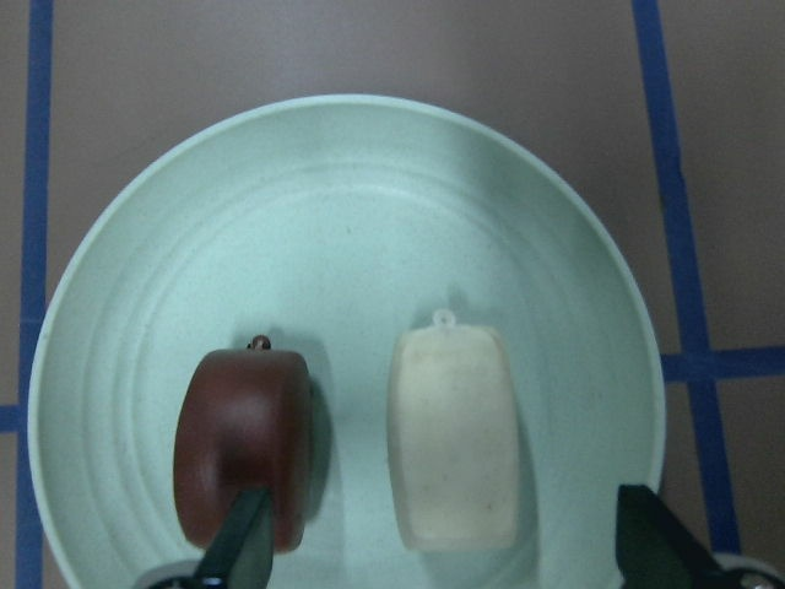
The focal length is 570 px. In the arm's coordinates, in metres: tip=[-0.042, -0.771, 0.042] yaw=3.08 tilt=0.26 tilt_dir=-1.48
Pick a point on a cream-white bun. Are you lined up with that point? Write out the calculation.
Cream-white bun: pixel (454, 435)
Going straight down, the gripper lands at: (439, 500)
Offset right in the image ≈ 0.004 m
Offset up in the image ≈ 0.018 m
Image right, in the arm's axes = (cos(yaw), sin(yaw)) = (cos(3.08), sin(3.08)) = (-0.998, 0.062)
Image up, in the arm's axes = (-sin(yaw), cos(yaw)) = (-0.062, -0.998)
Move = offset right · image right + offset up · image up = 0.004 · (-0.998, 0.062) + 0.018 · (-0.062, -0.998) = (-0.005, -0.018) m
Target = tip + move = (-0.042, -0.771) + (-0.005, -0.018) = (-0.047, -0.789) m
Length of the move = √((-0.005)² + (-0.018)²) = 0.019 m
Lined up (within 0.02 m)? 0.019 < 0.02, so yes
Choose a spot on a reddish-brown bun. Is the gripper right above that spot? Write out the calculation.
Reddish-brown bun: pixel (247, 443)
Going straight down, the gripper lands at: (439, 500)
Offset right in the image ≈ -0.055 m
Offset up in the image ≈ 0.016 m
Image right, in the arm's axes = (cos(yaw), sin(yaw)) = (cos(3.08), sin(3.08)) = (-0.998, 0.062)
Image up, in the arm's axes = (-sin(yaw), cos(yaw)) = (-0.062, -0.998)
Move = offset right · image right + offset up · image up = -0.055 · (-0.998, 0.062) + 0.016 · (-0.062, -0.998) = (0.054, -0.019) m
Target = tip + move = (-0.042, -0.771) + (0.054, -0.019) = (0.012, -0.790) m
Length of the move = √(0.054² + (-0.019)²) = 0.057 m
Lined up (within 0.02 m)? 0.057 ≥ 0.02, so no
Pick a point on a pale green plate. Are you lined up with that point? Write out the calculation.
Pale green plate: pixel (345, 209)
Going straight down, the gripper lands at: (439, 500)
Offset right in the image ≈ -0.032 m
Offset up in the image ≈ 0.095 m
Image right, in the arm's axes = (cos(yaw), sin(yaw)) = (cos(3.08), sin(3.08)) = (-0.998, 0.062)
Image up, in the arm's axes = (-sin(yaw), cos(yaw)) = (-0.062, -0.998)
Move = offset right · image right + offset up · image up = -0.032 · (-0.998, 0.062) + 0.095 · (-0.062, -0.998) = (0.026, -0.097) m
Target = tip + move = (-0.042, -0.771) + (0.026, -0.097) = (-0.016, -0.868) m
Length of the move = √(0.026² + (-0.097)²) = 0.100 m
Lined up (within 0.02 m)? 0.100 ≥ 0.02, so no
